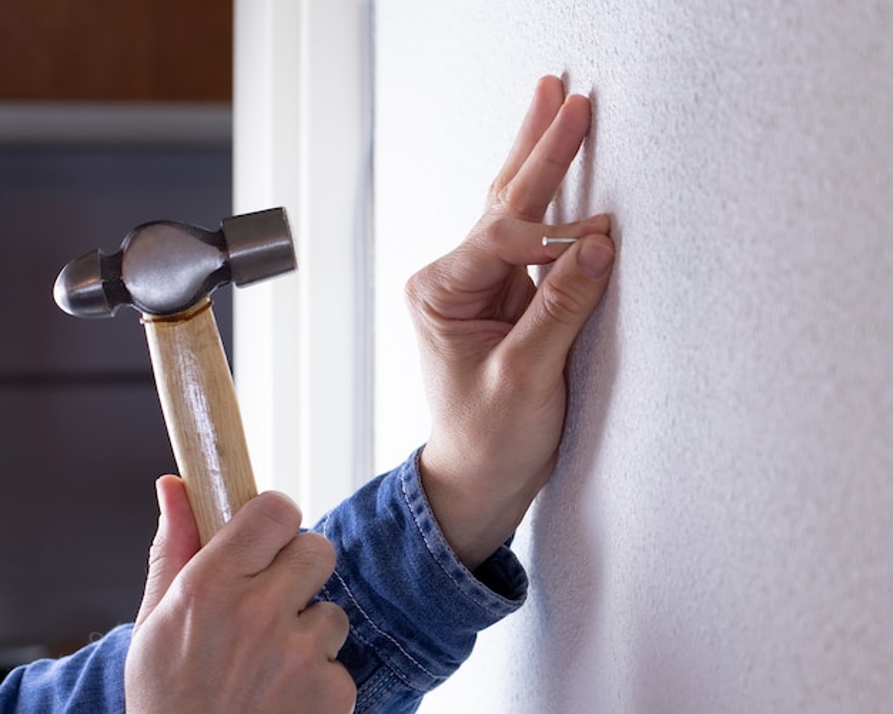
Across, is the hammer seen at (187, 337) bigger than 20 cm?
no
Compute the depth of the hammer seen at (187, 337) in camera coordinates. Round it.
68 cm
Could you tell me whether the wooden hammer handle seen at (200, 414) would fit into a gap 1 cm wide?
no
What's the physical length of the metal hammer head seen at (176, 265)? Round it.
9 cm
